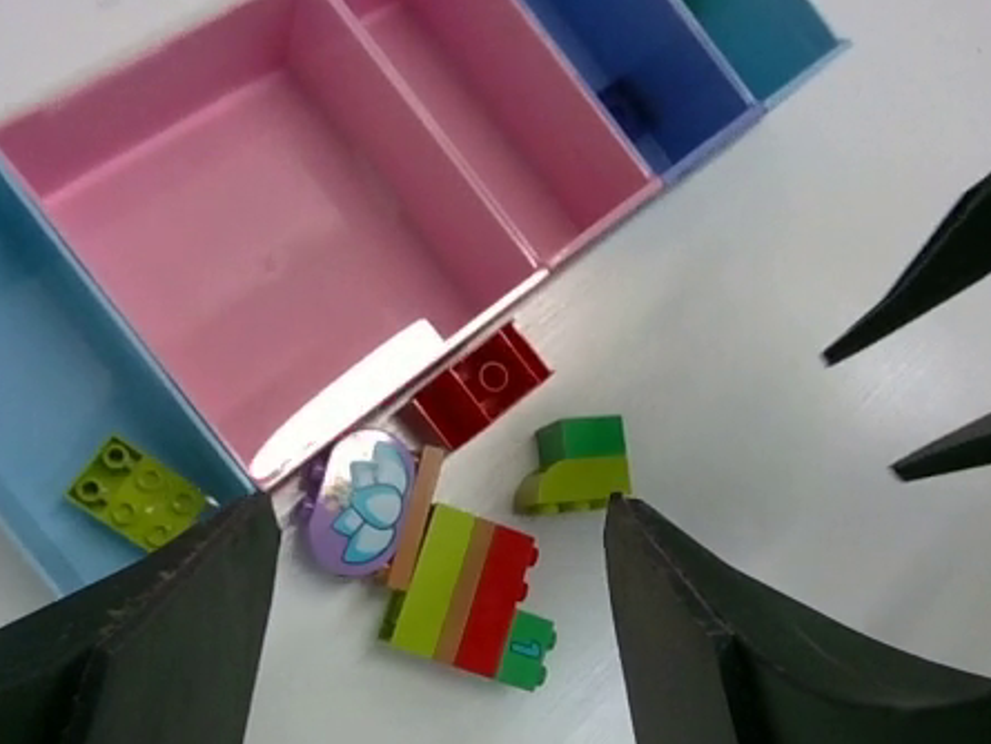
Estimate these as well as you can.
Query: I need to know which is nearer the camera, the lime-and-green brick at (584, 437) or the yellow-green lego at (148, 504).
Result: The yellow-green lego.
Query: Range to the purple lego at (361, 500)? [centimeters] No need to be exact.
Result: 37 centimeters.
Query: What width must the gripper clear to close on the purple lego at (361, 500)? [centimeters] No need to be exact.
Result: 4 centimeters.
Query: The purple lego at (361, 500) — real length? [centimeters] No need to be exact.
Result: 6 centimeters.
